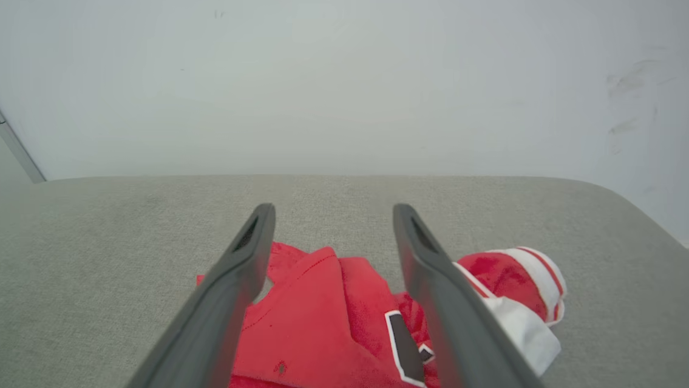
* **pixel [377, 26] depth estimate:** 20.2in.
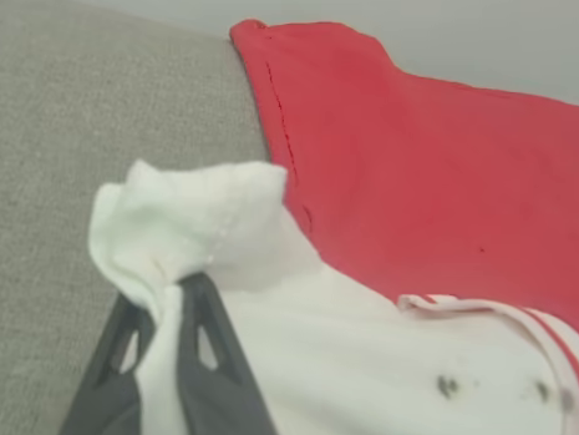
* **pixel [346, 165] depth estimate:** 11.7in.
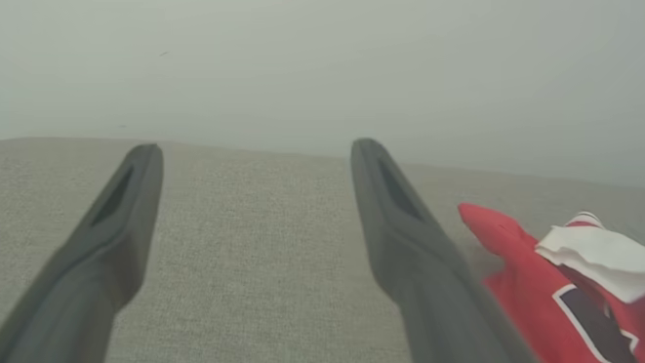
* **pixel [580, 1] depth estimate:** 22.0in.
